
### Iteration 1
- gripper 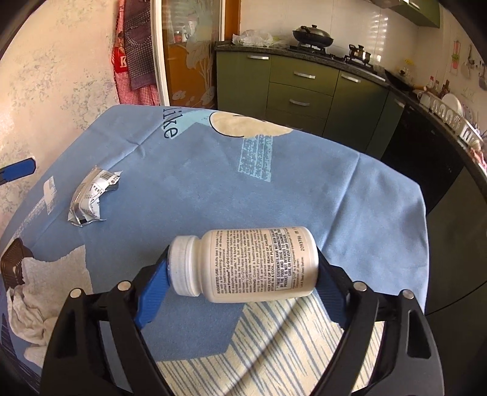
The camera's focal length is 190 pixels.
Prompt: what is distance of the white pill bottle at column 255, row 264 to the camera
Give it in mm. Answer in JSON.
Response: {"result_mm": 96}

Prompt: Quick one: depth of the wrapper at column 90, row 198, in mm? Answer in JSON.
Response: {"result_mm": 144}


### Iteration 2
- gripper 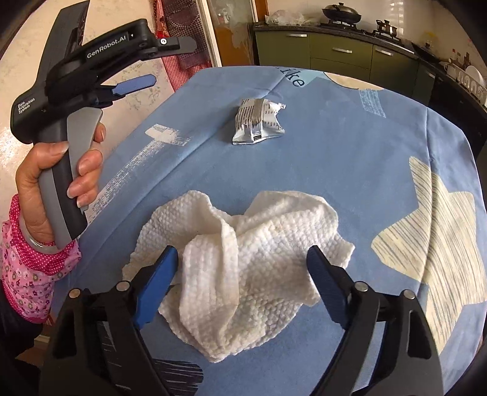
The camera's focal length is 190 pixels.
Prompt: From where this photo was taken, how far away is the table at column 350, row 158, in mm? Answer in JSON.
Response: {"result_mm": 167}

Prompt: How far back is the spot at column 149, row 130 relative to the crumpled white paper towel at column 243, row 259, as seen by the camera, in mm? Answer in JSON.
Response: {"result_mm": 163}

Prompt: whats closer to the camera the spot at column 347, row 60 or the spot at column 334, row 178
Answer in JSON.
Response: {"result": "spot at column 334, row 178"}

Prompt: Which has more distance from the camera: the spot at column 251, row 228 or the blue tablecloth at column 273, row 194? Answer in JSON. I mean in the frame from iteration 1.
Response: {"result": "blue tablecloth at column 273, row 194"}

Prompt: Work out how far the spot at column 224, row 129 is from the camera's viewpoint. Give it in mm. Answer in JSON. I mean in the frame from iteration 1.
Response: {"result_mm": 236}


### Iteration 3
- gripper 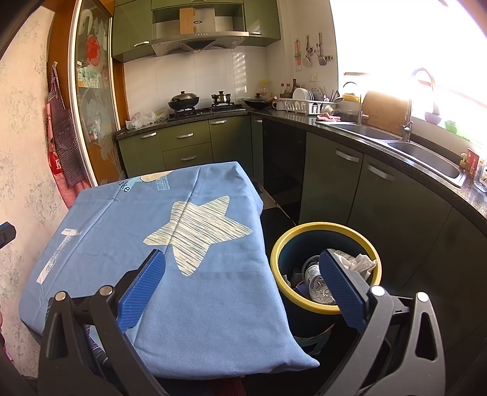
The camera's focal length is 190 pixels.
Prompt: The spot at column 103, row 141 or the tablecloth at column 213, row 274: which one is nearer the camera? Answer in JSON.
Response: {"result": "tablecloth at column 213, row 274"}

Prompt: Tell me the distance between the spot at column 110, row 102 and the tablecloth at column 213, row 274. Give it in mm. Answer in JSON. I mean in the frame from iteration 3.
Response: {"result_mm": 1839}

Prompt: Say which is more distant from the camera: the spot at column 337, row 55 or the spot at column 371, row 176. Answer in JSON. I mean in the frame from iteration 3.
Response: {"result": "spot at column 337, row 55"}

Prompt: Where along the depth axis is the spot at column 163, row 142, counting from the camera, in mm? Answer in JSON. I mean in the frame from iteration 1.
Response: {"result_mm": 236}

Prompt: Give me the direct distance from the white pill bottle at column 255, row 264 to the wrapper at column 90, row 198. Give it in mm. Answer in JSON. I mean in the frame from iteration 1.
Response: {"result_mm": 170}

